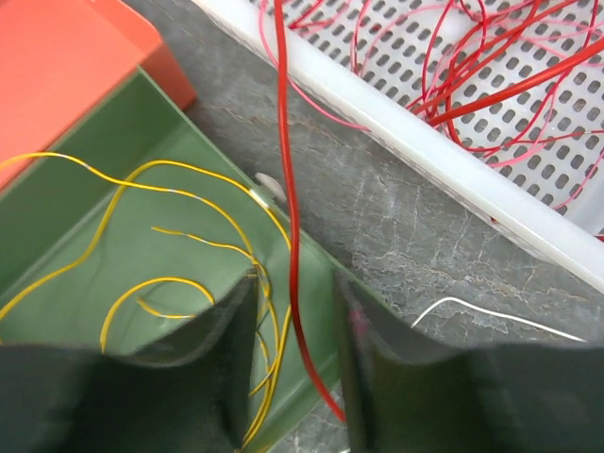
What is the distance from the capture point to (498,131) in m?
0.227

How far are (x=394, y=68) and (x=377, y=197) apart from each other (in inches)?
3.44

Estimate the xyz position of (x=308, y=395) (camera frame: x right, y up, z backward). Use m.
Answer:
(0.004, -0.095, -0.208)

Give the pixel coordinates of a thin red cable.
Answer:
[288, 170]

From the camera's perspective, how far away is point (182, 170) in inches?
9.53

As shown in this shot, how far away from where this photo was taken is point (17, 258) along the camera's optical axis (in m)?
0.223

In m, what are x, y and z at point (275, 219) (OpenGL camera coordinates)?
(-0.015, 0.005, -0.227)

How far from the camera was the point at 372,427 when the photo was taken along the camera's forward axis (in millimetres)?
73

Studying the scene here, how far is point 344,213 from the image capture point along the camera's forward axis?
9.04 inches

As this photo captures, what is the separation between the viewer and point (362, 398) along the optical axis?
8.3 cm

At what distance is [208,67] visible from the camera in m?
0.259

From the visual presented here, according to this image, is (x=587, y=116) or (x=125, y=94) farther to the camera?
(x=587, y=116)

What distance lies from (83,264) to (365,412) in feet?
0.717

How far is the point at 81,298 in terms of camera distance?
0.230 metres

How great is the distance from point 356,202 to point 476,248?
76mm

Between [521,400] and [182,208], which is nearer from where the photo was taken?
[521,400]

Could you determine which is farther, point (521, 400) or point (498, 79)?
point (498, 79)

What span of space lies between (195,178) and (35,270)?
11.9cm
